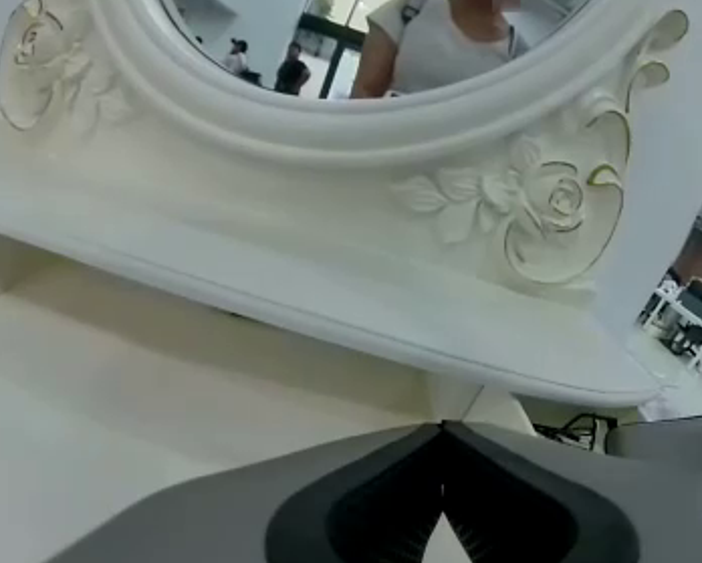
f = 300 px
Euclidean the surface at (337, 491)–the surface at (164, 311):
24.5 centimetres
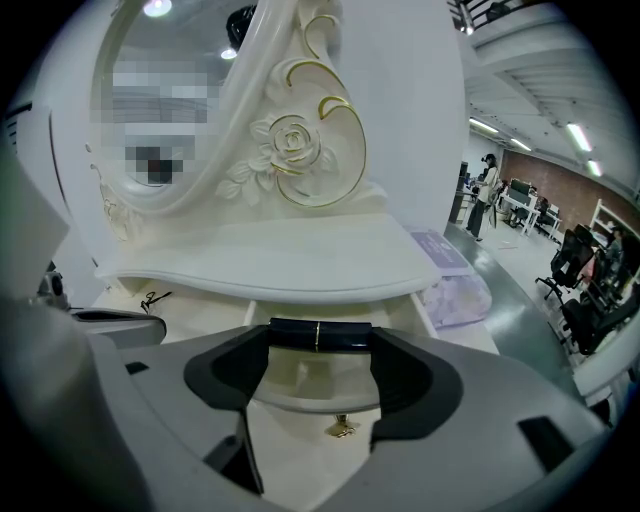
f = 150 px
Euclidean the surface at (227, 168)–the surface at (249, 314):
18.8 centimetres
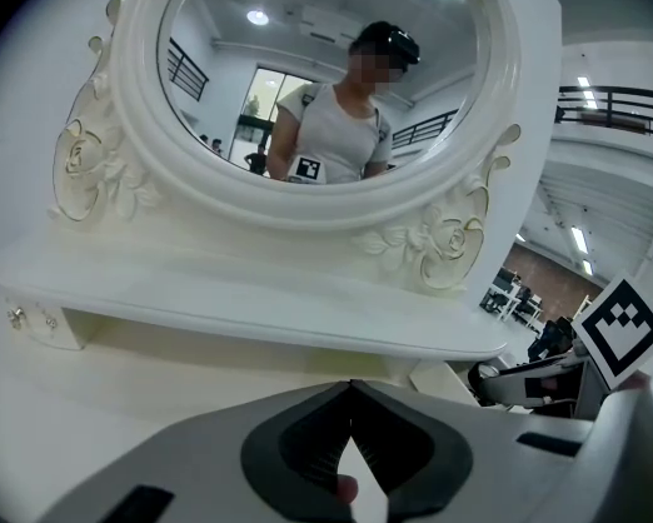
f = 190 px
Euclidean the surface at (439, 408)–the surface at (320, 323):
10.6 centimetres
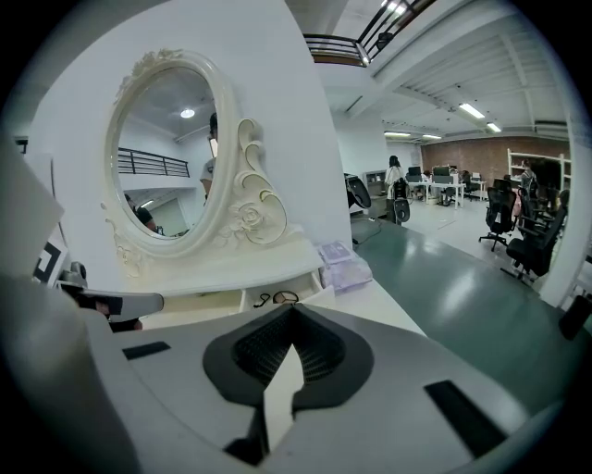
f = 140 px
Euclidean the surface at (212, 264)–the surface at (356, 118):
401.8 centimetres
